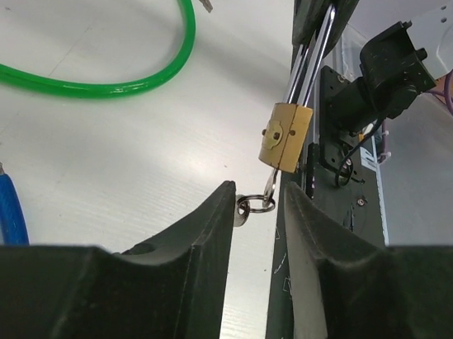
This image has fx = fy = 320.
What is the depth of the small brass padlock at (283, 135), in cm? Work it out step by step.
Actual size ~ 2.5 cm
Opposite edges: (273, 168), (294, 104)
Size in the image = sqrt((294 - 273)**2 + (168 - 104)**2) = 67 px
Distance = focal length * actual size / size in the image = 320 * 2.5 / 67 = 11.9 cm
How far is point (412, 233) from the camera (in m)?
0.460
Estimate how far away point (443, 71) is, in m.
0.359
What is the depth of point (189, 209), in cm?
28.0
